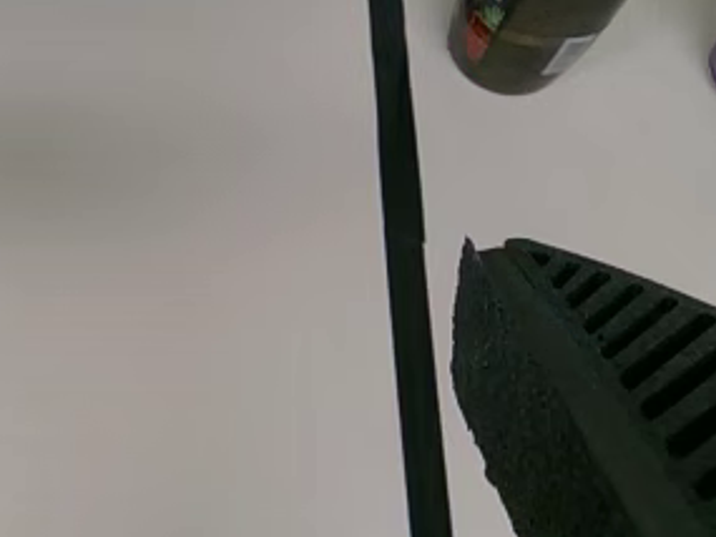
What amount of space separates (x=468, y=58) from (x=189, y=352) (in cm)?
20.5

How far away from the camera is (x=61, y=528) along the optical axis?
408 millimetres

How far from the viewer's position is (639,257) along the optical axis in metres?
0.507

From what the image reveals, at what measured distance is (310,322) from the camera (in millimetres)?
463

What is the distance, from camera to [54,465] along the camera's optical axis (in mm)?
417

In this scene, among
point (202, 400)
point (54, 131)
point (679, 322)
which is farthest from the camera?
point (54, 131)

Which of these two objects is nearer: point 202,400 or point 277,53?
point 202,400

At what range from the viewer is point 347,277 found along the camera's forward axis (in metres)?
0.474

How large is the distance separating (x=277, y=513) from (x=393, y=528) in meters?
0.049

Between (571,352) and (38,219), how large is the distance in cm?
40.2

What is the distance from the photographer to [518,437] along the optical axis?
100 millimetres

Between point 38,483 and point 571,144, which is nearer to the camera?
point 38,483

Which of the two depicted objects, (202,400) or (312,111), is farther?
(312,111)

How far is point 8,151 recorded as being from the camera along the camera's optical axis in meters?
0.466

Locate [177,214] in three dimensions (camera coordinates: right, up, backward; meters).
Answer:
(-0.088, 0.026, -0.471)

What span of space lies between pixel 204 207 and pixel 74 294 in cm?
7.7

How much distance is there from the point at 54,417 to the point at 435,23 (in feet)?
0.946

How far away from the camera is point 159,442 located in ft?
1.407

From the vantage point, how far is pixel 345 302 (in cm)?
47.0

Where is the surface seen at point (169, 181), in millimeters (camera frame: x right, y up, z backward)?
(-92, 42, -476)

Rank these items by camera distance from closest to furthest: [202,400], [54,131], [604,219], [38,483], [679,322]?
[679,322]
[38,483]
[202,400]
[54,131]
[604,219]

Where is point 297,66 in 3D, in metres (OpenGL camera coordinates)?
(-0.032, 0.106, -0.514)

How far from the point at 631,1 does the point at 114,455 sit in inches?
14.69
